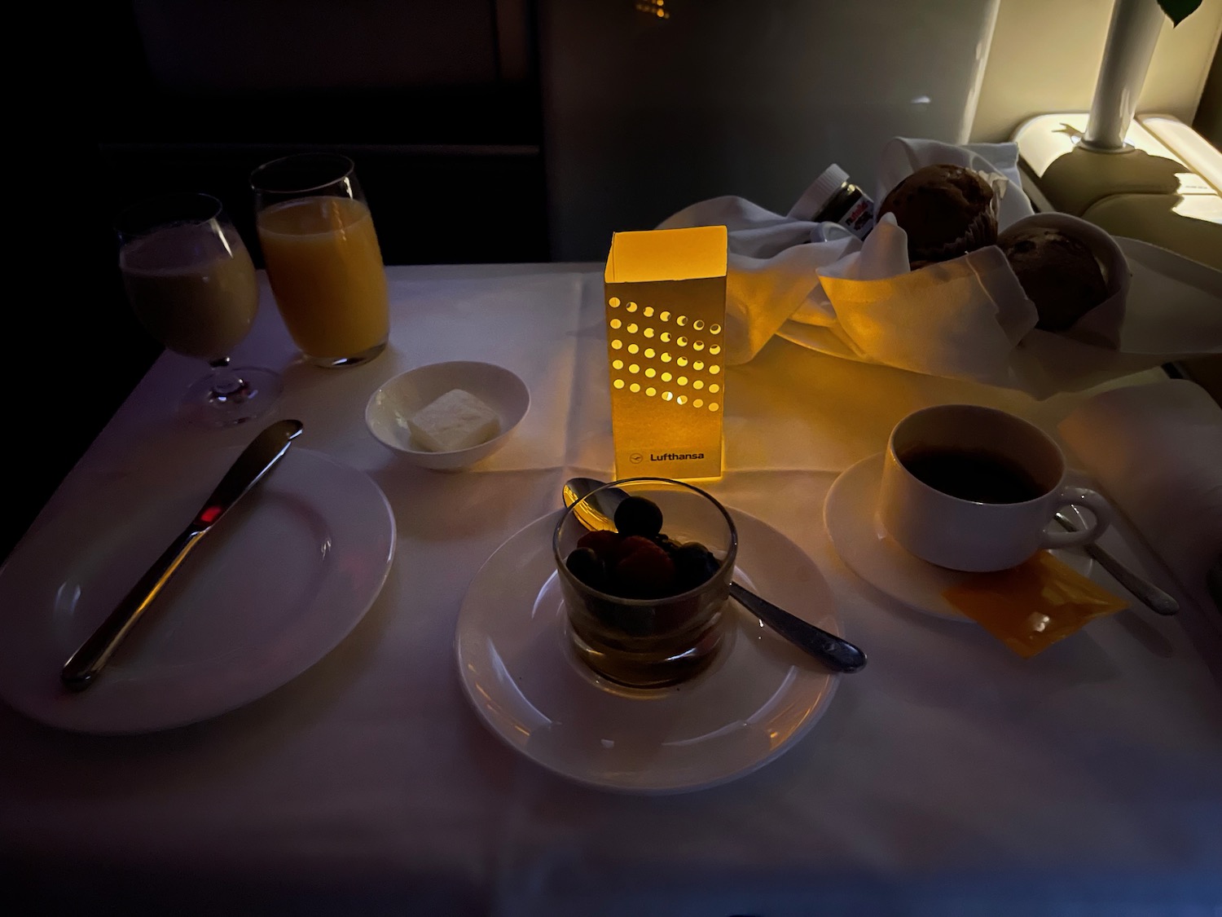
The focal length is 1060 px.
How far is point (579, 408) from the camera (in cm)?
57.3
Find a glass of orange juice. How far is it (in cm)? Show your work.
Pixel: (322, 256)
Opposite edges: (292, 156), (353, 363)
Span in the image = sqrt((353 - 292)^2 + (363 - 156)^2) = 216 px
Physical span ≈ 12.2 cm
Distance from the camera = focal length * physical span / span in the image = 1060 * 12.2 / 216 = 59.9 cm
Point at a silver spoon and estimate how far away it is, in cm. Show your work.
Pixel: (749, 601)
Opposite edges: (566, 486), (862, 667)
Span in the image = sqrt((862 - 566)^2 + (667 - 486)^2) = 347 px
Physical span ≈ 13.3 cm
Distance from the camera = focal length * physical span / span in the image = 1060 * 13.3 / 347 = 40.6 cm
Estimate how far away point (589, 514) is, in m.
0.43
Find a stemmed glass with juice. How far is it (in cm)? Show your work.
Pixel: (195, 298)
Opposite edges: (156, 198), (242, 421)
Span in the image = sqrt((242 - 156)^2 + (421 - 198)^2) = 239 px
Physical span ≈ 13.0 cm
Distance from the camera = focal length * physical span / span in the image = 1060 * 13.0 / 239 = 57.7 cm
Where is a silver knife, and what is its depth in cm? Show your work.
Pixel: (178, 553)
Opposite edges: (68, 685), (290, 421)
Span in the image = sqrt((290 - 68)^2 + (685 - 421)^2) = 345 px
Physical span ≈ 14.8 cm
Distance from the camera = focal length * physical span / span in the image = 1060 * 14.8 / 345 = 45.5 cm
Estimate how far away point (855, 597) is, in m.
0.44
